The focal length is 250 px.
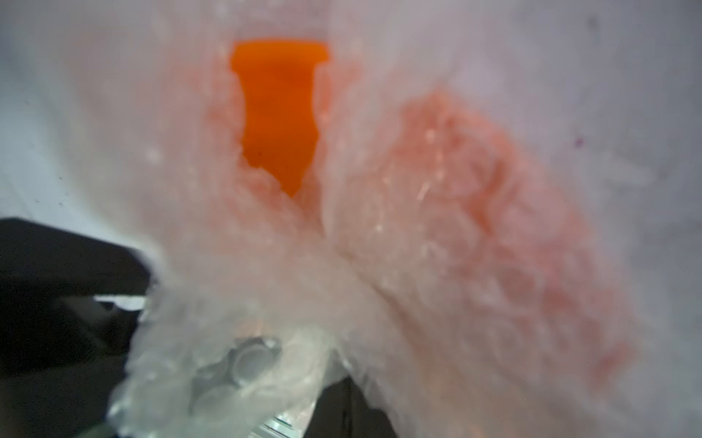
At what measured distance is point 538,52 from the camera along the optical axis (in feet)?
0.154

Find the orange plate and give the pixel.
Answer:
(279, 113)

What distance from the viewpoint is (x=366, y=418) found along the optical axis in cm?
6.1

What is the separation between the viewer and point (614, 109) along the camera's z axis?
4.6 centimetres

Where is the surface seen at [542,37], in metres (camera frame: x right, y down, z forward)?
(0.037, -0.031, 0.046)

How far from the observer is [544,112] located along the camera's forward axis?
51 mm

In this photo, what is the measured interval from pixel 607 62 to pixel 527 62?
0.040 feet

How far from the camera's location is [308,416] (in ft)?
0.335

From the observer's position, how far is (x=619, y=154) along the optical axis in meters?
0.049

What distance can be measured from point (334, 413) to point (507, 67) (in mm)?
85

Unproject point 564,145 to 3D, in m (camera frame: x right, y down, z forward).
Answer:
(0.046, -0.014, 0.052)

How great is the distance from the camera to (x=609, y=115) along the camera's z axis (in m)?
0.047

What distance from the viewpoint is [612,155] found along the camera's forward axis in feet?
0.162

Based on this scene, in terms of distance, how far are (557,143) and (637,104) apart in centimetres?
1.2
